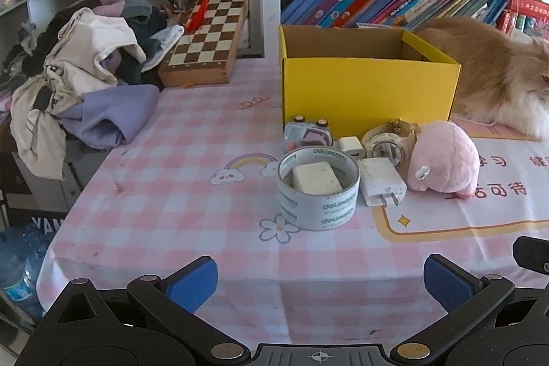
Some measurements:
<question>So in this shot, is the pale pink plush toy right or left of the grey-white tape roll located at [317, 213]?</question>
<answer>right</answer>
<question>Which horizontal direction in the frame leads the bright yellow cardboard box located at [354, 78] to the pale pink plush toy?</question>
<answer>right</answer>
<question>Answer up or down. In the frame, which way is the bright yellow cardboard box located at [354, 78] from the white charger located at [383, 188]?</question>
<answer>up</answer>
